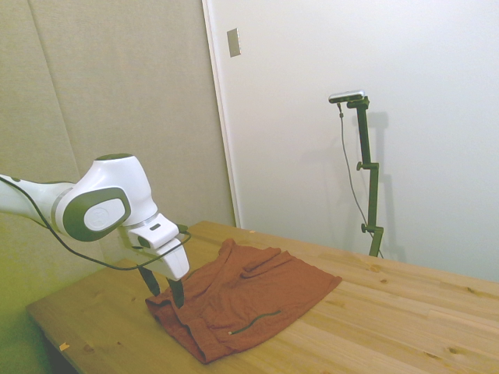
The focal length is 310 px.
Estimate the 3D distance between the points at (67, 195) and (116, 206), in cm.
7.9
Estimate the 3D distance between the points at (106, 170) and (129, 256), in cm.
24.6
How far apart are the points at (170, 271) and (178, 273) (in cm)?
1.8
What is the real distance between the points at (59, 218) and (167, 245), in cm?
18.6
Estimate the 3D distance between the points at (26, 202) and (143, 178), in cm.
19.9
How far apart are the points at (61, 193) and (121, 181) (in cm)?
9.9
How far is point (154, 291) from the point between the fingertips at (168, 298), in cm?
4.2
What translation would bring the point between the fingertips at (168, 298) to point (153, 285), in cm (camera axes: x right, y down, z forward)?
-3.8, -2.4, 1.4
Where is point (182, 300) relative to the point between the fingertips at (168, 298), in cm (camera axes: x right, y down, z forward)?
3.9, -0.6, -3.0
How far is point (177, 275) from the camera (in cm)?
59.4
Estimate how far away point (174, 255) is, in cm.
59.0
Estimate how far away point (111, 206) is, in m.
0.527
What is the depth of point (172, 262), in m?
0.586
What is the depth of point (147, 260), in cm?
64.6
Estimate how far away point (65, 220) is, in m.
0.496
